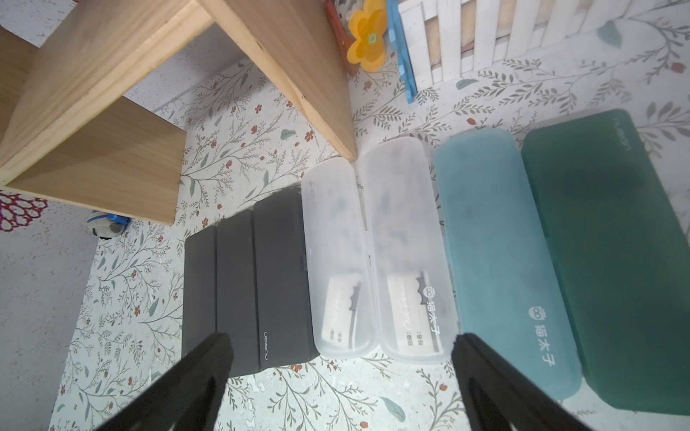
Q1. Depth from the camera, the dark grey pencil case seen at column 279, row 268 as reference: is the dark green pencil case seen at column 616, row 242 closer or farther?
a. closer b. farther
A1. a

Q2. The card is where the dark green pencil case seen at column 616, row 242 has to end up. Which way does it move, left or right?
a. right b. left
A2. b

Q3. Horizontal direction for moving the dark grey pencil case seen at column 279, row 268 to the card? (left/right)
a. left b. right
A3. b

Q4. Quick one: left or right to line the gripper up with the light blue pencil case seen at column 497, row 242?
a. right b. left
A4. a

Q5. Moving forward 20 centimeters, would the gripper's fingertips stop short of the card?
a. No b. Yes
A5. a

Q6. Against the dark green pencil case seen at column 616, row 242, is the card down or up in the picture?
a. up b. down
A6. b

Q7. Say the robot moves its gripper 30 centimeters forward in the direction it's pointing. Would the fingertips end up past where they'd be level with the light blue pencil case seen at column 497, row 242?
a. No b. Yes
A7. b

